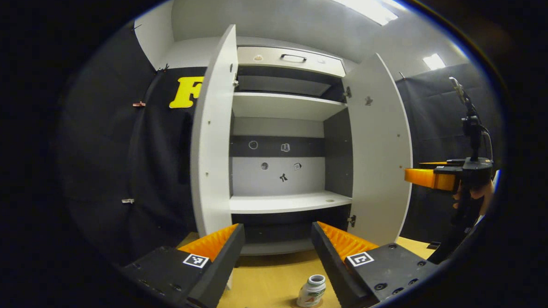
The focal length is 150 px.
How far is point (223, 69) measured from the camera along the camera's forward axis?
0.966 feet

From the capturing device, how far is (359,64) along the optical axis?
16.70 inches

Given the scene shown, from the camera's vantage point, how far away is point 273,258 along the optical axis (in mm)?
535

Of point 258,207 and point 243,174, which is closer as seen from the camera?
point 258,207

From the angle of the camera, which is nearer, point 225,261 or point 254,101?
point 225,261

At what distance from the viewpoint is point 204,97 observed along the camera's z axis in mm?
212

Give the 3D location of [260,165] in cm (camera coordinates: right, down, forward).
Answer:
(-6.6, 6.6, 74.4)

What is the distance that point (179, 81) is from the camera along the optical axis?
0.81 m

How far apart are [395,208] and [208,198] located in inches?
18.96

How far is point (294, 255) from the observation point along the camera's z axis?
55.7cm

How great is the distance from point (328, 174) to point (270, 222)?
42.7 centimetres

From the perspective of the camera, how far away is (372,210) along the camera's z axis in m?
0.40

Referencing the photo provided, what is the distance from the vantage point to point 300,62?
541mm

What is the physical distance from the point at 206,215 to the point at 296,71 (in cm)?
67.2

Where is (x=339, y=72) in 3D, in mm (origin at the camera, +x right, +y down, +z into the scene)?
(312, -448, 564)

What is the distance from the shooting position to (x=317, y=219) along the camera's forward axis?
74.4cm

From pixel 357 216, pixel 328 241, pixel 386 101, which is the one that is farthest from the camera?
pixel 357 216

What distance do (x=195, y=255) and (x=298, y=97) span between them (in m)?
0.61

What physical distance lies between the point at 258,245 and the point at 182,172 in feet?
2.15

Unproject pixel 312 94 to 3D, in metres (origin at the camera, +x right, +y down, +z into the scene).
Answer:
(0.225, -0.398, 0.791)

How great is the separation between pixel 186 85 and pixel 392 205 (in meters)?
1.34

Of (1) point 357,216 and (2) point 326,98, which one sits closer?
(1) point 357,216

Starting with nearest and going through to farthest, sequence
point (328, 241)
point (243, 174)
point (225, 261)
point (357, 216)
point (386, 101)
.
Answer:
point (225, 261)
point (328, 241)
point (386, 101)
point (357, 216)
point (243, 174)
